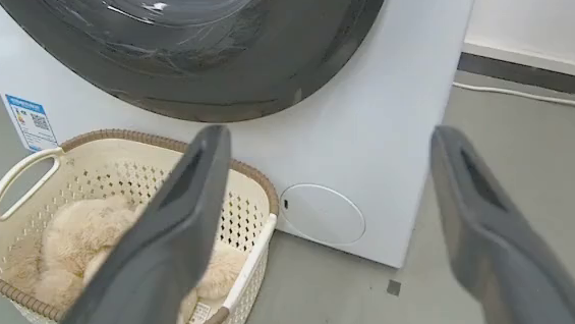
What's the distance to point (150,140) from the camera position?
65.9 cm

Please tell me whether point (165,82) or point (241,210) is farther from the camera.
point (241,210)

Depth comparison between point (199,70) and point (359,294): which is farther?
point (359,294)

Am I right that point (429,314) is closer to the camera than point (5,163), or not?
yes

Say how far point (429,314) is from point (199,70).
42.4 cm

